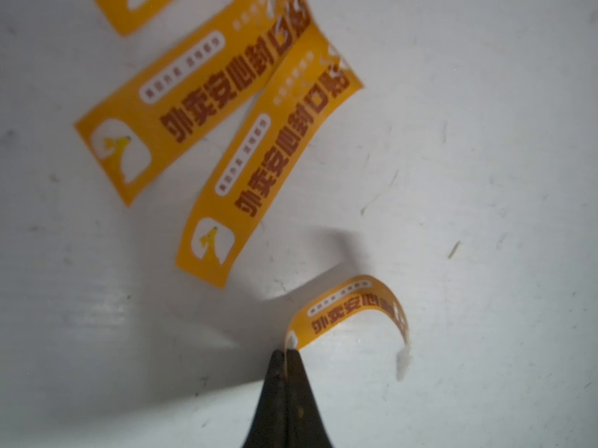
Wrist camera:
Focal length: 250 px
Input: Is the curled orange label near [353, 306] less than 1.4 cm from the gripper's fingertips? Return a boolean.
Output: false
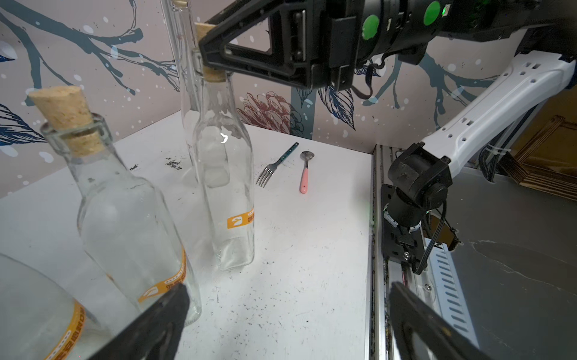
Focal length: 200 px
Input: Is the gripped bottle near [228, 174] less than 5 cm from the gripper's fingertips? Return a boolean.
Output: false
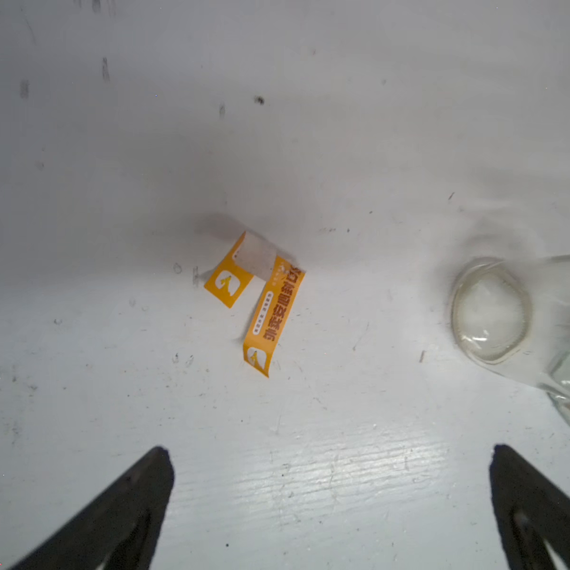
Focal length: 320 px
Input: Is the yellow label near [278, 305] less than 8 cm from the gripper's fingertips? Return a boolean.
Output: false
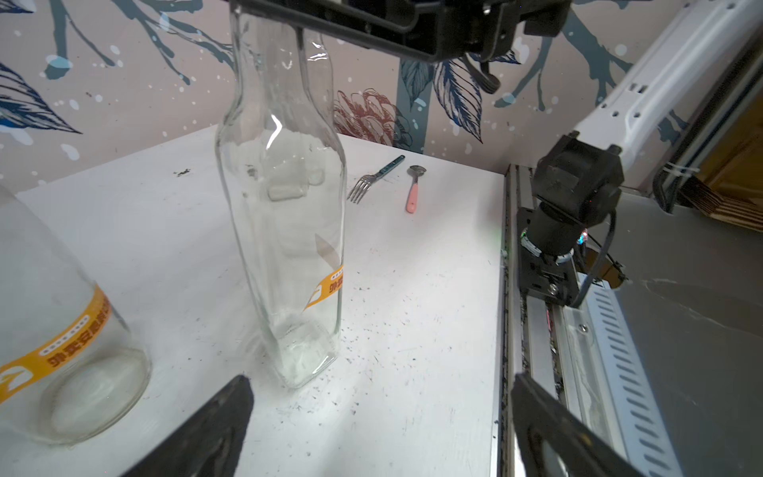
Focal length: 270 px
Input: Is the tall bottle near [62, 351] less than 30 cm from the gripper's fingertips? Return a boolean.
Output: true
